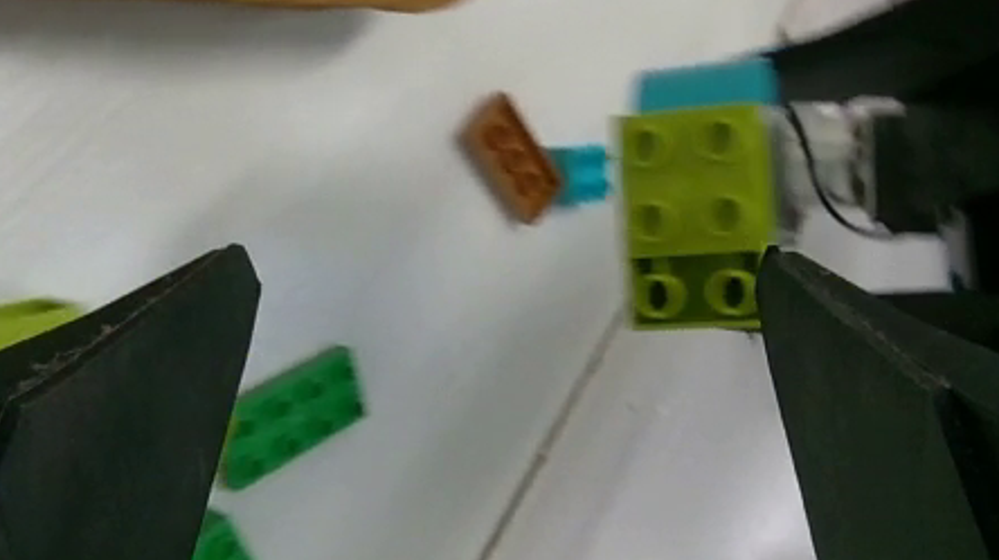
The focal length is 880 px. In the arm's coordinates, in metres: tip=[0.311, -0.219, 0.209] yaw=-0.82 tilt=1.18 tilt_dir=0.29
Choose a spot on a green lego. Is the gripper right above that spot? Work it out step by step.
Green lego: pixel (311, 401)
Going straight down, the gripper lands at: (61, 268)
Gap right in the picture ~ 0.095 m
Gap up in the picture ~ -0.054 m
Picture right, in the arm's axes = (cos(yaw), sin(yaw)) = (cos(-0.82), sin(-0.82)) = (0.682, -0.731)
Picture up, in the arm's axes = (-sin(yaw), cos(yaw)) = (0.731, 0.682)
Move = gap right * picture right + gap up * picture up = 0.095 * (0.682, -0.731) + (-0.054) * (0.731, 0.682) = (0.025, -0.106) m
Target = tip + move = (0.311, -0.219) + (0.025, -0.106) = (0.336, -0.325) m
Length of the move = sqrt(0.025**2 + (-0.106)**2) = 0.109 m
Lined up (within 0.02 m)? 0.109 >= 0.02, so no
